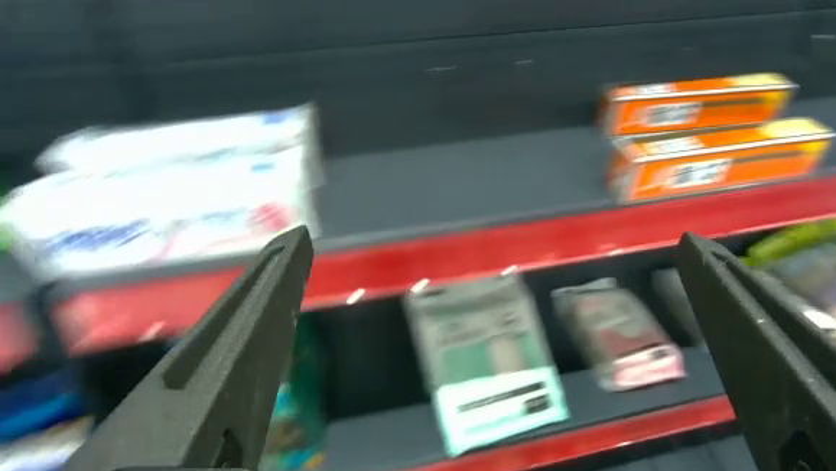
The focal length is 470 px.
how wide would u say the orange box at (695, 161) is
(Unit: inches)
I'd say 2 in.
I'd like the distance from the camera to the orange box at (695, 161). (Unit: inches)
Approximately 15 in.
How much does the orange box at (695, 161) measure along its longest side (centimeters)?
19 cm end to end.
